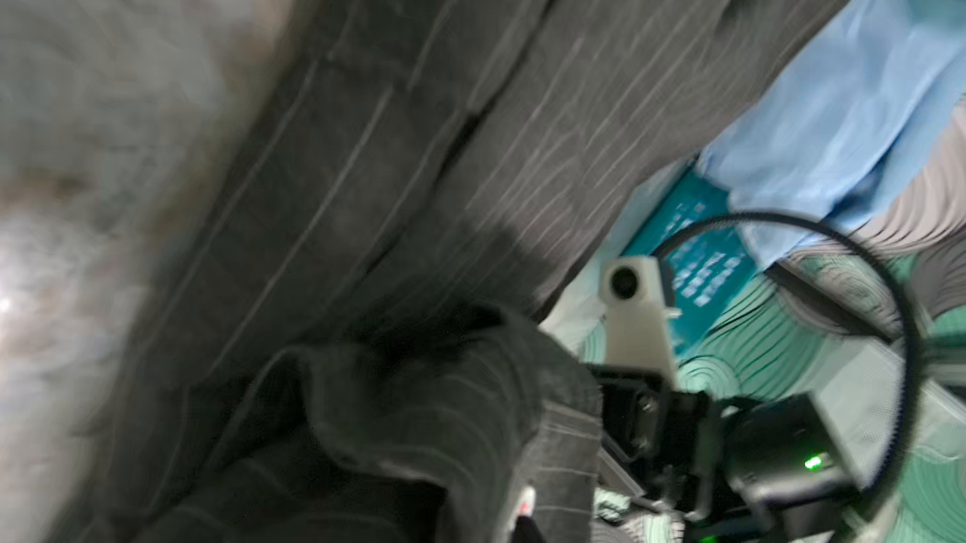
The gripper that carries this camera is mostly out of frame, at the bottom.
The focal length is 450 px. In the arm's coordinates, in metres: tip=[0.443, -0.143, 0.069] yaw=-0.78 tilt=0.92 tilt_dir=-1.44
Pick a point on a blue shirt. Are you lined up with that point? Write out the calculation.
Blue shirt: at (856, 96)
Spot straight below the gripper: (279, 345)
Offset right in the image ≈ 0.386 m
Offset up in the image ≈ -0.082 m (as if seen from straight overhead; perspective puts the point's pixel above the landing spot)
Image right, in the arm's axes = (cos(yaw), sin(yaw)) = (cos(-0.78), sin(-0.78)) = (0.711, -0.703)
Image up, in the arm's axes = (-sin(yaw), cos(yaw)) = (0.703, 0.711)
Move = offset right · image right + offset up · image up = 0.386 · (0.711, -0.703) + (-0.082) · (0.703, 0.711) = (0.217, -0.330) m
Goal = tip + move = (0.443, -0.143) + (0.217, -0.330) = (0.660, -0.473) m
Length of the move = √(0.217² + (-0.330)²) = 0.395 m
Lined up (within 0.02 m)? 0.395 ≥ 0.02, so no
